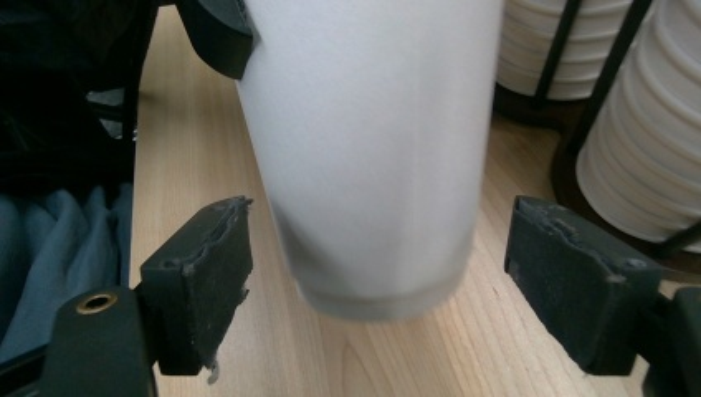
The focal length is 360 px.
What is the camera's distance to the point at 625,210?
0.162 meters

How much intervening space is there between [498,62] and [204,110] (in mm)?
230

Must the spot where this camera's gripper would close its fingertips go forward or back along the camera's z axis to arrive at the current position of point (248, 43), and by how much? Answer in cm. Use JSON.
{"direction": "back", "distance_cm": 2.0}

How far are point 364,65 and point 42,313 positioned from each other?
0.238 metres

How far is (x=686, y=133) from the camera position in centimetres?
12.1

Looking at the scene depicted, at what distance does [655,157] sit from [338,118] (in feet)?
0.416

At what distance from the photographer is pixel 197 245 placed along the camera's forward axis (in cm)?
7.1

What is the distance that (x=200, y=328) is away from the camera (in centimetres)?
6.8

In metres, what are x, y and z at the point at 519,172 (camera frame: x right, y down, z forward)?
(0.101, -0.015, 0.212)

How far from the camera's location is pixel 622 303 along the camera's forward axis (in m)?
0.063

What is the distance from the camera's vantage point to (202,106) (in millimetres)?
304

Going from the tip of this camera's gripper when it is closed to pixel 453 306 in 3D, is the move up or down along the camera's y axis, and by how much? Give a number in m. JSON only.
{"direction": "down", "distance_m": 0.049}

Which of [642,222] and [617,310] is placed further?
[642,222]

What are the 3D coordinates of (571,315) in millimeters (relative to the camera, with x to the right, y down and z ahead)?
(45, 24, 73)

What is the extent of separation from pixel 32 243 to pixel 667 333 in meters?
0.324

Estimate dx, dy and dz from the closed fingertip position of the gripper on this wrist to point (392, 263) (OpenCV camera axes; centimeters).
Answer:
(0.5, 1.4, 0.1)

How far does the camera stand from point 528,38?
192 mm

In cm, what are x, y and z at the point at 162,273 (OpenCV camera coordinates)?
(-3.3, 1.3, 6.3)

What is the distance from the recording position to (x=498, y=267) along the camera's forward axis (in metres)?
0.187

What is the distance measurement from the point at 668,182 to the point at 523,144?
8.9 centimetres

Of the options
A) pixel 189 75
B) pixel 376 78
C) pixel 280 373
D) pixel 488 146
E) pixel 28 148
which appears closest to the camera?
pixel 376 78

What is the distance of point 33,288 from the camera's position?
0.212 m

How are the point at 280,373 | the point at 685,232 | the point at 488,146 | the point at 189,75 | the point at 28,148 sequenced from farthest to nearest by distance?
the point at 189,75
the point at 28,148
the point at 488,146
the point at 280,373
the point at 685,232

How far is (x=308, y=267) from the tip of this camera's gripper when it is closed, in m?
0.031

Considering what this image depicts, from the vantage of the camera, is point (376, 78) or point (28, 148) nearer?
point (376, 78)

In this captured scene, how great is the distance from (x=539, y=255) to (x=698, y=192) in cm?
9.7

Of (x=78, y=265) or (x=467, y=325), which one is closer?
(x=467, y=325)
